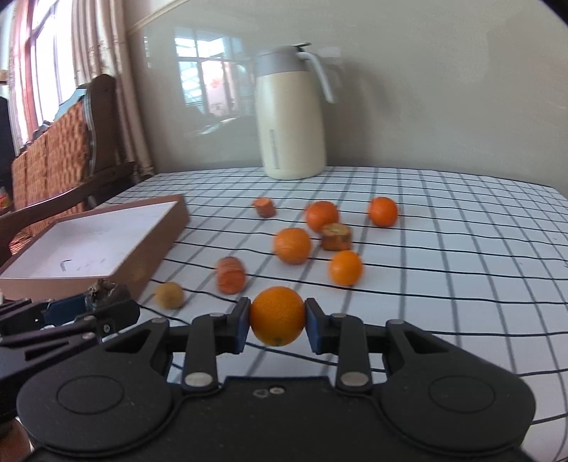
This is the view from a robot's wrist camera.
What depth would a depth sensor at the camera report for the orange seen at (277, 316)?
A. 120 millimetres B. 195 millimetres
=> A. 120 millimetres
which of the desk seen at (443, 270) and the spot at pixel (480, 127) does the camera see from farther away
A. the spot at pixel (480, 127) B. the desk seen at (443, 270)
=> A. the spot at pixel (480, 127)
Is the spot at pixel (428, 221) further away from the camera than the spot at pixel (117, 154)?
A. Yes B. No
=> B. No
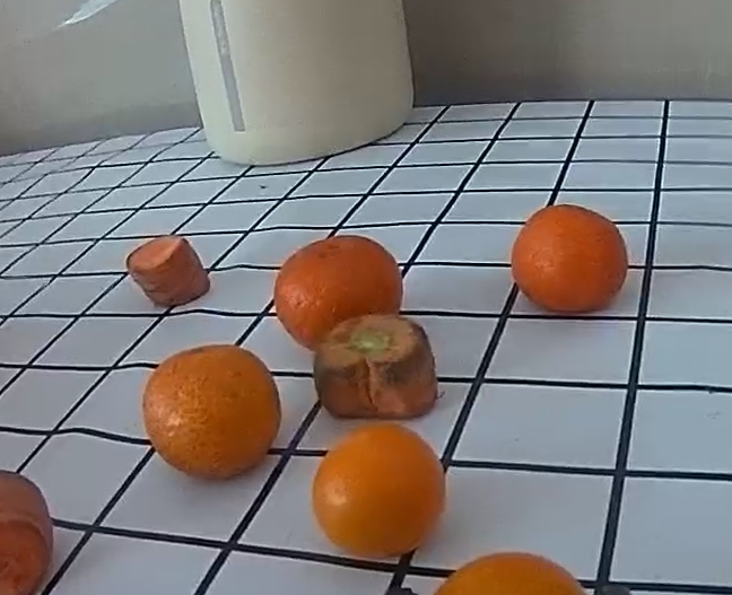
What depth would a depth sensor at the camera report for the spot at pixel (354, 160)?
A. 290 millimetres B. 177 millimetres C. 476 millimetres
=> C. 476 millimetres
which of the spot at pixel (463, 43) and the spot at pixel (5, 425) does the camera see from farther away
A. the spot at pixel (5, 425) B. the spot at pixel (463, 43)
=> B. the spot at pixel (463, 43)
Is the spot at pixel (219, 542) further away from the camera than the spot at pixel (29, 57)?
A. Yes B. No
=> B. No
